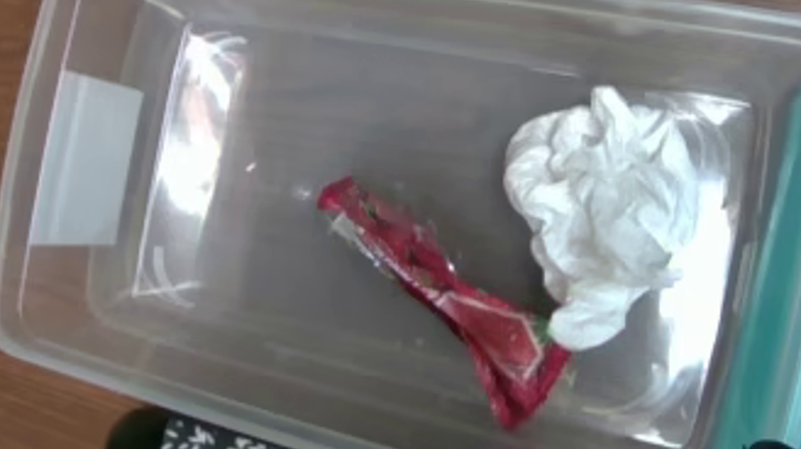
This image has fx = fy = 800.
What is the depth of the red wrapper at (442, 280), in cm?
36.1
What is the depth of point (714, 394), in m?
0.348
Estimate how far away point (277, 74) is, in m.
0.420
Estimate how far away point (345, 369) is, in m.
0.401
